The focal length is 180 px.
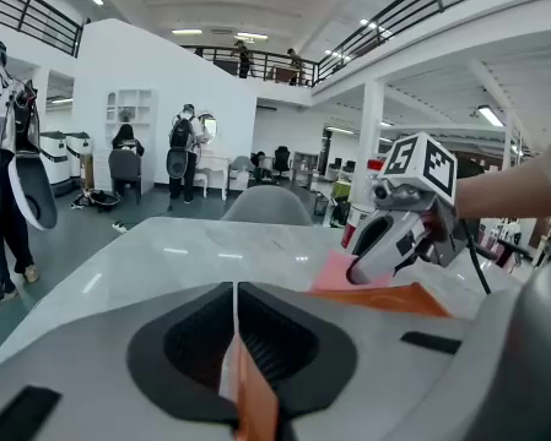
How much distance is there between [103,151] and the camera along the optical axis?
2.098 metres

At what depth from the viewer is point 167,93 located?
238.7 cm

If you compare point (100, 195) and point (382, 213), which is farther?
point (100, 195)

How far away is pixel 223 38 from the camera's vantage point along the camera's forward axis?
426.0 centimetres

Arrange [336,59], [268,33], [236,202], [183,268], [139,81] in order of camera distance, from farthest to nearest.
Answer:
[268,33] > [336,59] > [139,81] > [236,202] > [183,268]

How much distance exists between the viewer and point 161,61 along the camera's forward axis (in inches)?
83.01

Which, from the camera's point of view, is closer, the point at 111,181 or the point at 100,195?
the point at 100,195

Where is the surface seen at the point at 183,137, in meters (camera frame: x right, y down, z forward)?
(-1.300, -1.193, 2.272)

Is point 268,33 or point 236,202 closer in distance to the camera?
point 236,202

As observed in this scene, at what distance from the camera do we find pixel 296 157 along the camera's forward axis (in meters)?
5.300

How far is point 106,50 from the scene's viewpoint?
1.617m

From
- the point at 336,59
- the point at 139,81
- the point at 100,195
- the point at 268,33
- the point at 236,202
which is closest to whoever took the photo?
the point at 236,202

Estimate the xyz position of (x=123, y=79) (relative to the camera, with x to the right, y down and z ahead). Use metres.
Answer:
(-2.595, -2.499, 1.975)

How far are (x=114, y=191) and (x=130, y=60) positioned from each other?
2.479 m

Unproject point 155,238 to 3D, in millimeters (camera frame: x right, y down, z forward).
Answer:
(-270, 48, 368)

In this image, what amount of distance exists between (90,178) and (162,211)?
174.9 centimetres

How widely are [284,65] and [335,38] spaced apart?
1.967 m

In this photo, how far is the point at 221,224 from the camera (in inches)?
19.76

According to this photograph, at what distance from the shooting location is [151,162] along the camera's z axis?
2.756 metres

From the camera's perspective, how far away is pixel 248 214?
74.3 centimetres

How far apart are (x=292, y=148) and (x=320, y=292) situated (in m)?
5.497

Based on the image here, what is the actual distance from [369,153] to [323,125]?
288.3cm

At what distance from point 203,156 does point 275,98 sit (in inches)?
100.91
